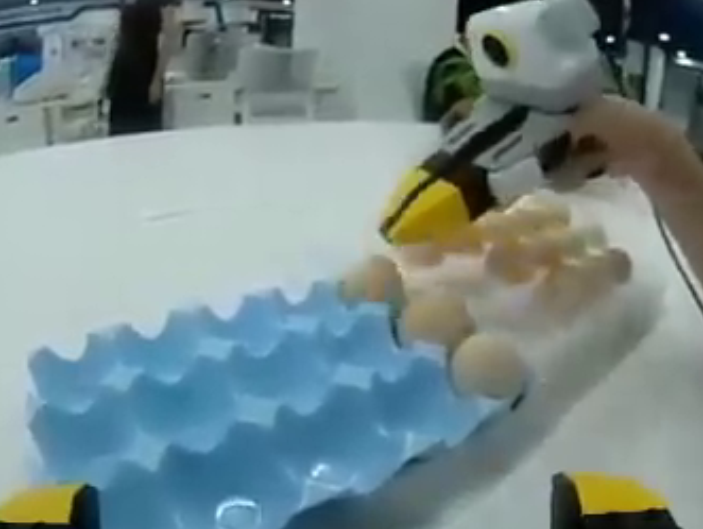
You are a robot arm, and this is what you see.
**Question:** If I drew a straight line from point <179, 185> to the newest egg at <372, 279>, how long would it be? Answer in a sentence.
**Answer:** The distance from point <179, 185> to the newest egg at <372, 279> is 0.408 meters.

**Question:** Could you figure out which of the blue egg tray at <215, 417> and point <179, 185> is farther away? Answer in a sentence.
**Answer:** Depth comparison of the blue egg tray at <215, 417> and point <179, 185>: the farther is point <179, 185>.

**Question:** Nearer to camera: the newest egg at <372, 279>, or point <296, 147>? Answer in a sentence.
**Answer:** Between the newest egg at <372, 279> and point <296, 147>, the one that comes first in depth is the newest egg at <372, 279>.

